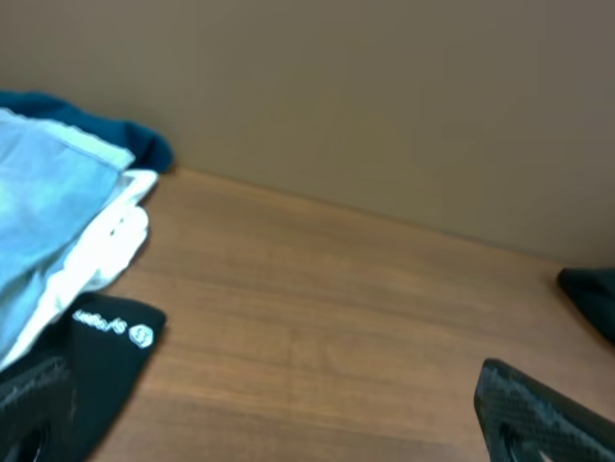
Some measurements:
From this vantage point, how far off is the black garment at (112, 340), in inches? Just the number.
12.8
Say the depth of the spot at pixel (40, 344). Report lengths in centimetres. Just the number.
30.1
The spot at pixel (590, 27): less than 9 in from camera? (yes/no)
No.
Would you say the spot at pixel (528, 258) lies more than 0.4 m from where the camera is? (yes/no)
Yes.
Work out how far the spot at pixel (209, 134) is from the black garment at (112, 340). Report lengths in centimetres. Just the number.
33.5
